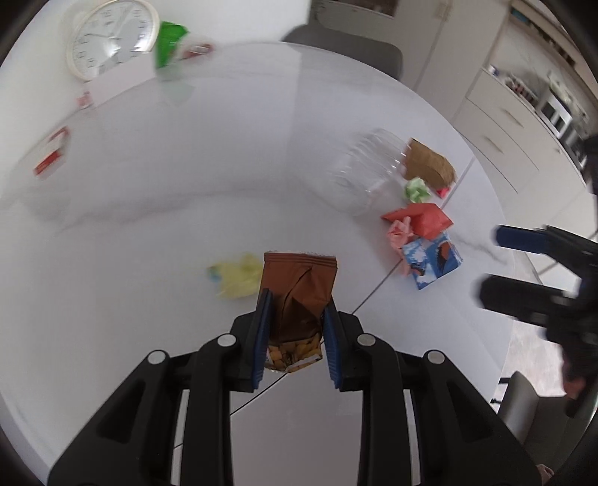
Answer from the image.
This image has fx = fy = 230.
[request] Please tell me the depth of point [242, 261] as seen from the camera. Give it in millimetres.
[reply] 198 mm.
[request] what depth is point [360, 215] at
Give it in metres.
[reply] 0.261 m.
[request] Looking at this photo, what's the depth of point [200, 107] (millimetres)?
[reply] 338 mm.
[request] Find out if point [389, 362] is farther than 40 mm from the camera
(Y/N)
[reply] Y.
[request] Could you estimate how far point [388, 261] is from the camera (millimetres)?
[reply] 238 mm.
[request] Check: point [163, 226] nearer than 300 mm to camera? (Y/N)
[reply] Y.
